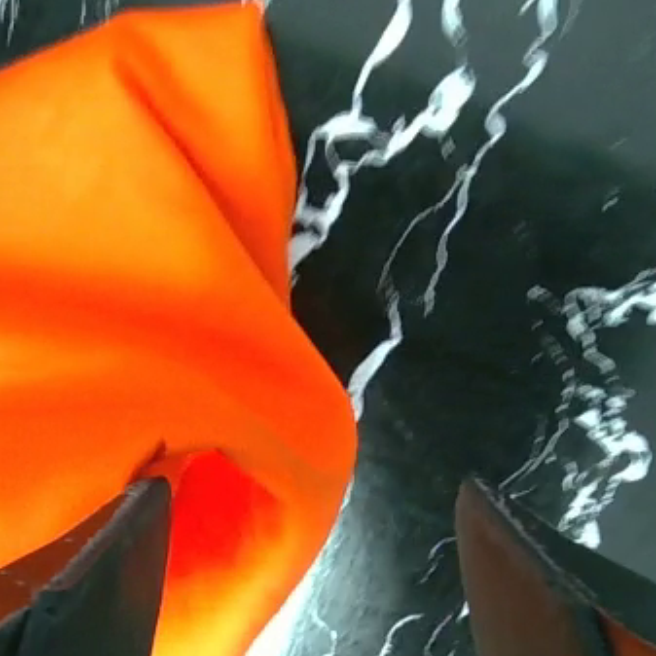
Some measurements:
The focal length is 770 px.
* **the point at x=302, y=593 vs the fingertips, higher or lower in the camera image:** lower
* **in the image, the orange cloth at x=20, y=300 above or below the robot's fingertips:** above
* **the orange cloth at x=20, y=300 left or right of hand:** left
